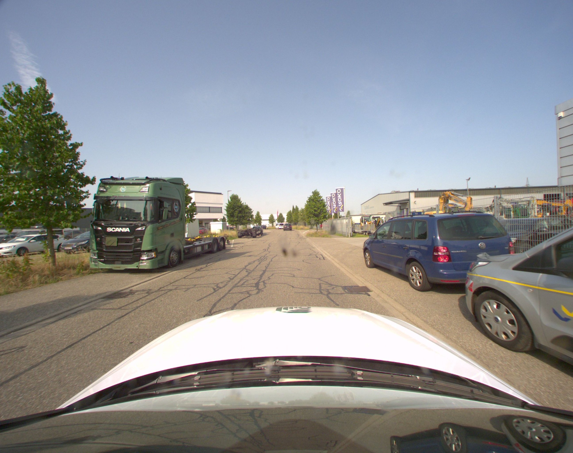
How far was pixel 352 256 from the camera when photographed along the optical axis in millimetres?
9890

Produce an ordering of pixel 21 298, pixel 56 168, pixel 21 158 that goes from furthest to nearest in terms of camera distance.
1. pixel 56 168
2. pixel 21 158
3. pixel 21 298

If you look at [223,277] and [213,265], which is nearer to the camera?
[223,277]

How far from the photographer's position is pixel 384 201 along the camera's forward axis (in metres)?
61.1

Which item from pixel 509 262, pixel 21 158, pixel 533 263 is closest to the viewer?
pixel 533 263

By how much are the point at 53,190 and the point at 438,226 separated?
11153 mm

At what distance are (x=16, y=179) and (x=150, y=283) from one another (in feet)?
17.0

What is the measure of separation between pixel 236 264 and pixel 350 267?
4584mm

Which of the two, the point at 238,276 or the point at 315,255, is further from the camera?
the point at 315,255

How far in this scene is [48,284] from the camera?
6423 mm

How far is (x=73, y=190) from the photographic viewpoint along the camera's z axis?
23.8ft

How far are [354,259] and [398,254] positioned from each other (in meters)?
3.79

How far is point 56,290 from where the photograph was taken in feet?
18.7

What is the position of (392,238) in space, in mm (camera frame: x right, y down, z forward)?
(2675, 354, 5631)

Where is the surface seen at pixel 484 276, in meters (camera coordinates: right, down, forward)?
(2.41, 0.63, 2.66)

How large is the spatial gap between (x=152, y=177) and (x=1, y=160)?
3.85 m

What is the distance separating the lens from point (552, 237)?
2096 mm

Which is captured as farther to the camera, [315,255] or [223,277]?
[315,255]

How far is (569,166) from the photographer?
39.7 ft

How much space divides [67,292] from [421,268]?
8642 millimetres

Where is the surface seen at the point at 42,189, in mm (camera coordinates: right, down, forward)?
(-8111, -1150, 6998)

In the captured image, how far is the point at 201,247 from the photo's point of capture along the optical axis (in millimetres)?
11748

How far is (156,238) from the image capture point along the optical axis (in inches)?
310
